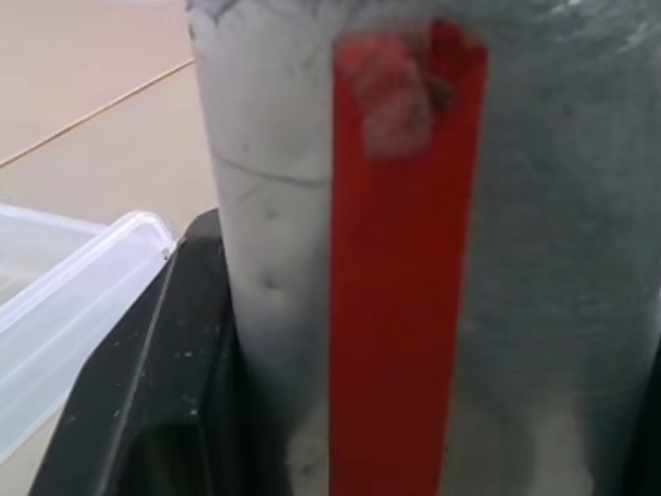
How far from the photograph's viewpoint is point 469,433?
0.063 meters

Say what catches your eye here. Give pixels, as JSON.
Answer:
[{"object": "jar", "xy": [442, 175]}]

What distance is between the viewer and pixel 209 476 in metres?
0.063

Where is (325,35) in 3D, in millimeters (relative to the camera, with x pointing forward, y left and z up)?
(54, 0, 17)

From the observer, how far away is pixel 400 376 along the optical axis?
6.0 cm

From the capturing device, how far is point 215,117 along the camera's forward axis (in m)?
0.059

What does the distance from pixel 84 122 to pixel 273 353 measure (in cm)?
42.8

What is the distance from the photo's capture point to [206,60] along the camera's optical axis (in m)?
0.059

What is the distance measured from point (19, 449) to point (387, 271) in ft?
0.633

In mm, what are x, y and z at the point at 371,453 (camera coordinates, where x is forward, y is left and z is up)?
(64, -4, -18)

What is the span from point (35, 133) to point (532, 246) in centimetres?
44.0

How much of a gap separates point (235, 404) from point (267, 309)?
1.1 cm

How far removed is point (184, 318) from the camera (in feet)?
0.225

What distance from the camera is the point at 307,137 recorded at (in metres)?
0.056

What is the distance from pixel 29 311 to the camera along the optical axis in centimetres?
20.9
